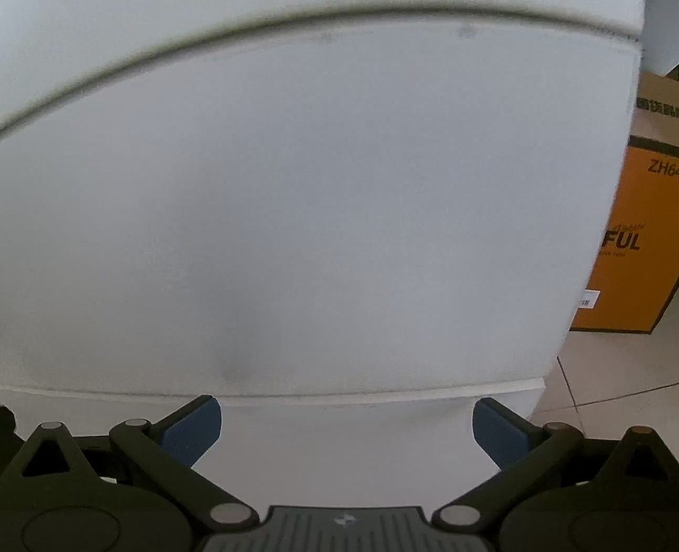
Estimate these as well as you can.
Depth estimate for point <276, 44>, please. Answer in centimeters. Number only.
7.3
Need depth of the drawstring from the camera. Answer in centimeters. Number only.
no drawstring in view
Say the depth of point <325, 82>. Answer in centimeters. Number only.
7.8
Does the photo show a tiled floor?
yes
